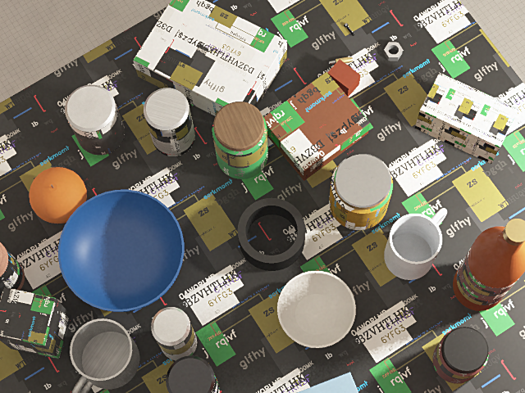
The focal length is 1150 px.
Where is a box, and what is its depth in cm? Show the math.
Location: (465, 118)
Edge pixels: (425, 99), (504, 136)
Size in the image = √((504 - 425)² + (136 - 99)²) = 87 px
True size ≈ 12.7 cm
Depth = focal length × true size / size in the image = 1150 × 12.7 / 87 = 167.9 cm
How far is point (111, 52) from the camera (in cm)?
182.1
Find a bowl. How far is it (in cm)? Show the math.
Location: (120, 250)
Edge pixels: (58, 250), (183, 250)
Size in the image = 183 - 58 = 125 px
True size ≈ 18.0 cm
Depth = focal length × true size / size in the image = 1150 × 18.0 / 125 = 165.6 cm
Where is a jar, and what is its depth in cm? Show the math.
Location: (360, 191)
Edge pixels: (331, 184), (389, 198)
Size in the image = √((389 - 331)² + (198 - 184)²) = 60 px
True size ≈ 8.5 cm
Depth = focal length × true size / size in the image = 1150 × 8.5 / 60 = 162.9 cm
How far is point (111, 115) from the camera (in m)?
1.67
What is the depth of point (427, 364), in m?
1.66
